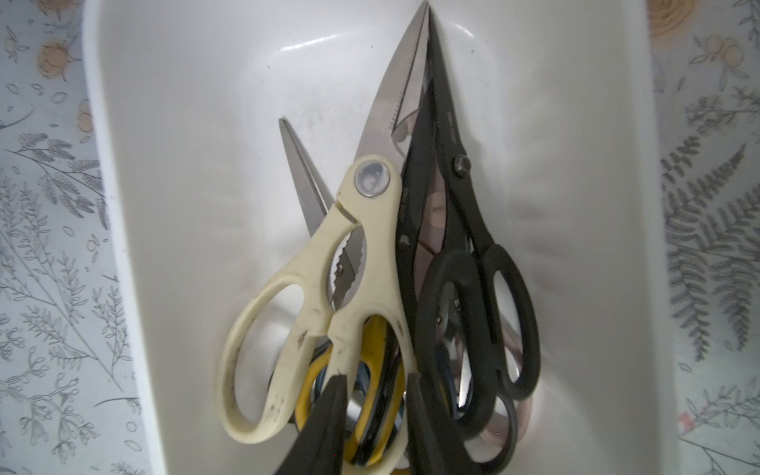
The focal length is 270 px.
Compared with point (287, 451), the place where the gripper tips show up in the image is higher.
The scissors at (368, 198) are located 6.8 centimeters from the end effector's fingertips.
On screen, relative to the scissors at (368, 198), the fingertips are lower.
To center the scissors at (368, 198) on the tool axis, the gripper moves 0.4 centimeters to the left and 5.2 centimeters up.
